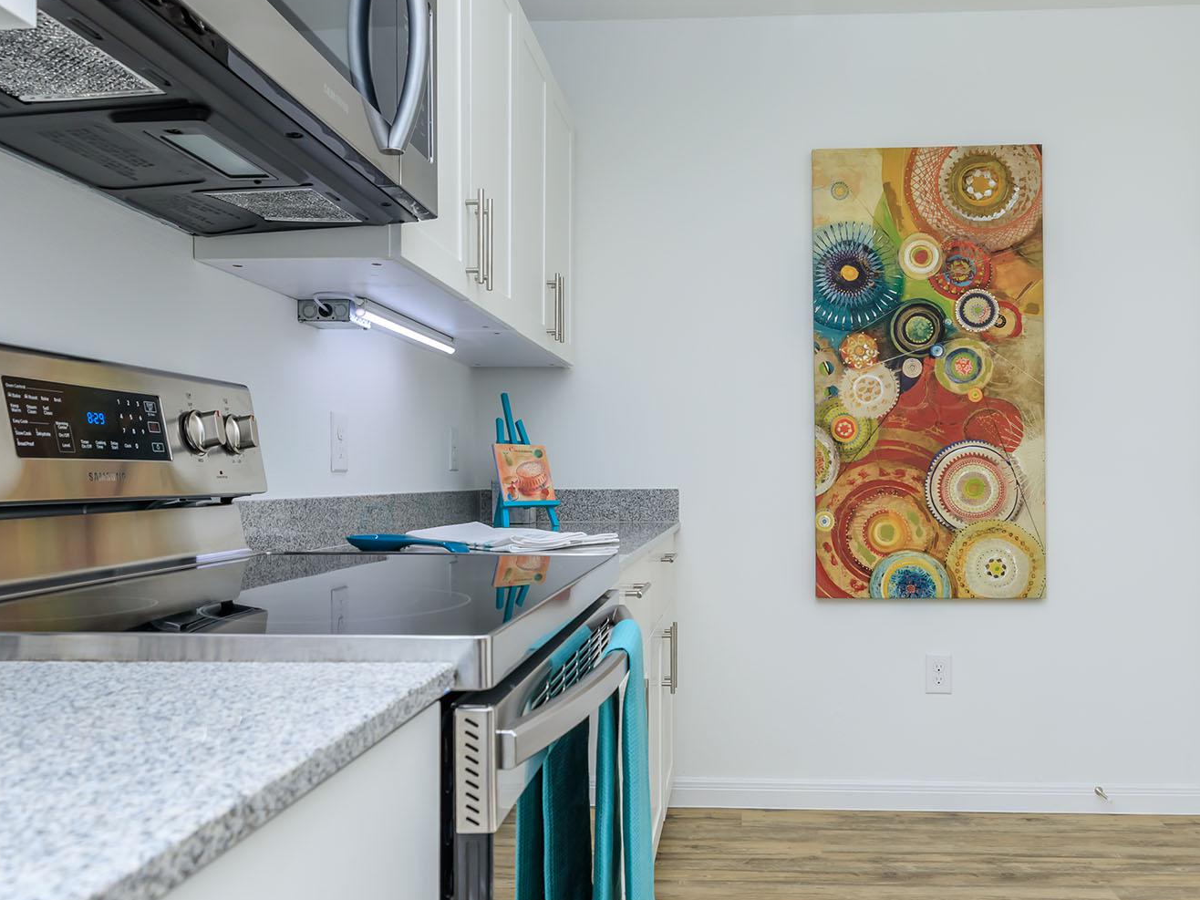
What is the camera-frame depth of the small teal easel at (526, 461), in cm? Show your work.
Edges: (506, 392), (503, 526)
Real size across the view ≈ 37.7 cm
Size in the image = √((506 - 503)² + (526 - 392)²) = 134 px
Focal length ≈ 1040 px
Distance = focal length × real size / size in the image = 1040 × 37.7 / 134 = 292.6 cm
